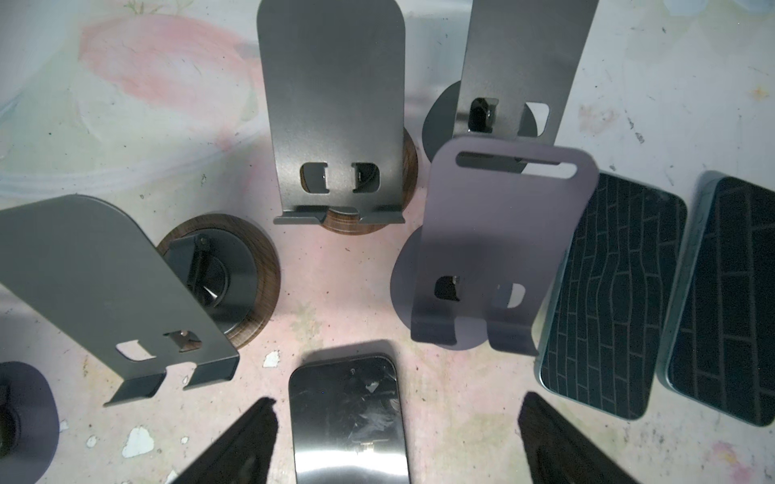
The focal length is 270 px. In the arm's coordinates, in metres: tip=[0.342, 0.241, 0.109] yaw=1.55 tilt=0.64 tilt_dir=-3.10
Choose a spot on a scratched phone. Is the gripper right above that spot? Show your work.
Scratched phone: at (345, 400)
Spot straight below the gripper: (397, 356)
Offset right in the picture ≈ -0.033 m
Offset up in the picture ≈ -0.025 m
Picture right, in the arm's axes = (cos(yaw), sin(yaw)) = (cos(1.55), sin(1.55)) = (0.021, 1.000)
Picture up, in the arm's axes = (-sin(yaw), cos(yaw)) = (-1.000, 0.021)
Move = offset right × picture right + offset up × picture up = -0.033 × (0.021, 1.000) + (-0.025) × (-1.000, 0.021) = (0.024, -0.034) m
New position = tip + move = (0.342, 0.241) + (0.024, -0.034) = (0.366, 0.207) m
Length of the move = √(0.024² + (-0.034)²) = 0.042 m
Lined up (within 0.02 m)? 0.042 ≥ 0.02, so no
